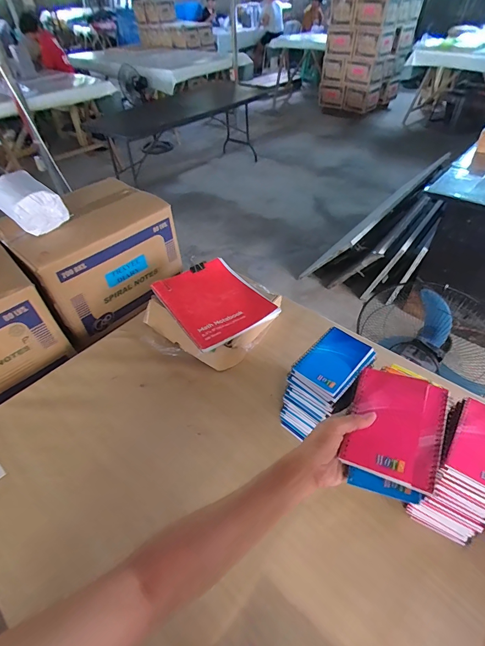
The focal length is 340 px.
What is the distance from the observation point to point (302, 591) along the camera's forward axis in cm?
51.5

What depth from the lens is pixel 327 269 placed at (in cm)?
258.7

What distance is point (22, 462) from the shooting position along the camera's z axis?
680mm

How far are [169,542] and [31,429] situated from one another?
0.538 m

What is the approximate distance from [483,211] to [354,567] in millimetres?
1833

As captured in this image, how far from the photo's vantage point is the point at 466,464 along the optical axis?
0.465 m

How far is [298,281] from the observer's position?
2937 mm

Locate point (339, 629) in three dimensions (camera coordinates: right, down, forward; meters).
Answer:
(0.140, 0.443, 0.487)

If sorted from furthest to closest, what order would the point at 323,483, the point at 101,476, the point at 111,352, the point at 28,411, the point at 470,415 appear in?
1. the point at 111,352
2. the point at 28,411
3. the point at 101,476
4. the point at 470,415
5. the point at 323,483

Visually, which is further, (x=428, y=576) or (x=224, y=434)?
(x=224, y=434)

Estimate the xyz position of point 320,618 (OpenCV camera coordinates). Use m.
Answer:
(0.115, 0.435, 0.497)

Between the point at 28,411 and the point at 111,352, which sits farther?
the point at 111,352

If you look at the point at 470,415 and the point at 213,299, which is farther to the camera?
the point at 213,299

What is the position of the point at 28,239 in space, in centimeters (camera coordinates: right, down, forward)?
(-60.3, -23.4, 95.1)

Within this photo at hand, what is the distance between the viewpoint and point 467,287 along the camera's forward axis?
1.999 metres

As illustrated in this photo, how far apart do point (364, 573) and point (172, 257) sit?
999mm

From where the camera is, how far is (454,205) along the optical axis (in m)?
1.780

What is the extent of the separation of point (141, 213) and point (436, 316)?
910mm

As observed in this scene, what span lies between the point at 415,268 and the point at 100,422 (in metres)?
2.085

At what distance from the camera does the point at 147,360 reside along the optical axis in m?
0.842

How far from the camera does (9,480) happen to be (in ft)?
2.147

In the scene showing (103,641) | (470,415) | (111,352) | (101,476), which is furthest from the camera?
(111,352)

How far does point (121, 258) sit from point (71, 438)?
0.546m
